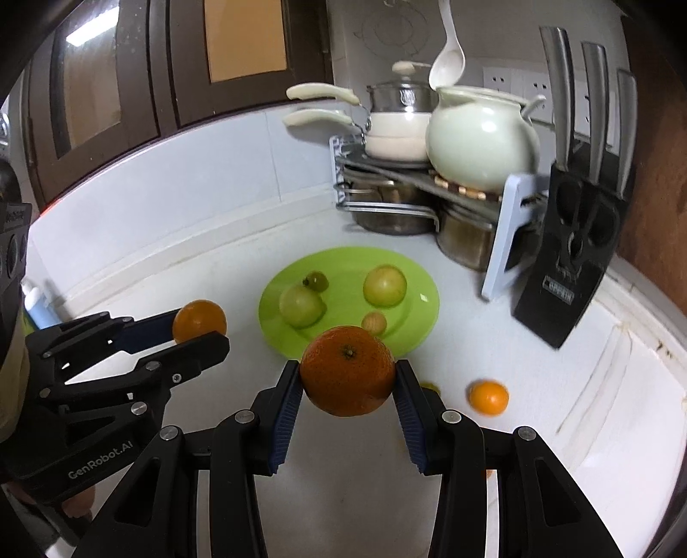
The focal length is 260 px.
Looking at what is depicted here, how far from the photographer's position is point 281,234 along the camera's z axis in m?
0.510

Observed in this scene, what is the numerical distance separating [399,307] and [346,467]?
0.631 ft

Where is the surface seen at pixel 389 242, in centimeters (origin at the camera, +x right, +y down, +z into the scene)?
(7.2, -9.2, 45.3)

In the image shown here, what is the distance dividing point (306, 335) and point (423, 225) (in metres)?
0.292

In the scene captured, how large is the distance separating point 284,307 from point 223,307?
0.126m

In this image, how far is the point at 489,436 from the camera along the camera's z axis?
0.069 metres

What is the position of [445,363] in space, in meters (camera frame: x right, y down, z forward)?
(0.101, 0.071, 0.257)

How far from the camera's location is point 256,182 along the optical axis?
48.1 centimetres

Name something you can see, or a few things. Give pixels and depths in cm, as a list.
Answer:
- plate [421, 300]: 31.1 cm

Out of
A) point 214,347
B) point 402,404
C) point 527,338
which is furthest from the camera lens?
point 527,338

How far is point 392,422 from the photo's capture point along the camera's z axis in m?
0.215

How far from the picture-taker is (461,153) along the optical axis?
24.9 cm

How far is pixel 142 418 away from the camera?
0.063 m

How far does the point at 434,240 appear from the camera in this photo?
45.1 centimetres

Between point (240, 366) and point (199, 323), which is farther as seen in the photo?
point (240, 366)

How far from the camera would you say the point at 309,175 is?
0.527m

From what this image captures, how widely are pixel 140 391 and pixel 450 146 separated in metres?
0.341

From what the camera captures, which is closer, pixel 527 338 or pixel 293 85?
pixel 527 338
